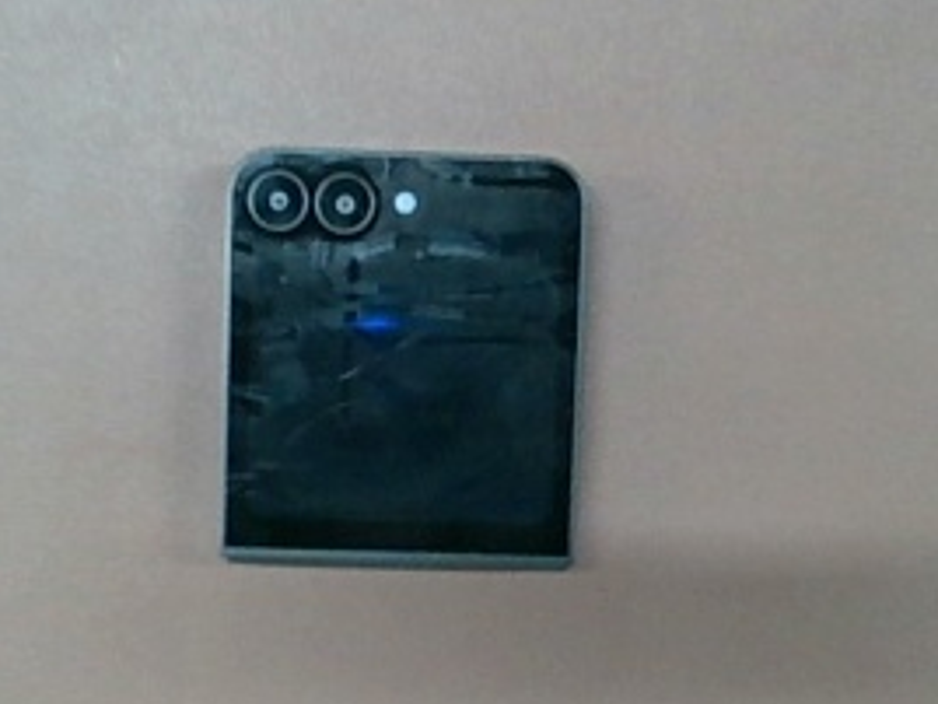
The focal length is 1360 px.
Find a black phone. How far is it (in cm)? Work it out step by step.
Location: (407, 285)
Edges: (399, 560), (407, 154)
Size in pixels = sqrt((407 - 399)**2 + (560 - 154)**2) = 406 px
Physical size ~ 8.2 cm
Distance = focal length * physical size / size in pixels = 1360 * 8.2 / 406 = 27.5 cm
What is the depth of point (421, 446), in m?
0.277
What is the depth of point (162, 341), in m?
0.285
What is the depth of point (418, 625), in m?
0.291
